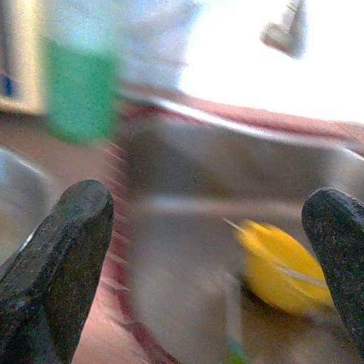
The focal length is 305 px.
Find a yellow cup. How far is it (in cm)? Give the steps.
Location: (278, 265)
Opposite edges: (270, 225), (295, 315)
Size in pixels = √((295 - 270)² + (315 - 225)²) = 93 px
True size ≈ 10.6 cm
Depth = focal length · true size / size in pixels = 305 · 10.6 / 93 = 34.8 cm
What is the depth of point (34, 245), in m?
0.066
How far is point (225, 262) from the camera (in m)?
0.395
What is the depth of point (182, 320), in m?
0.321
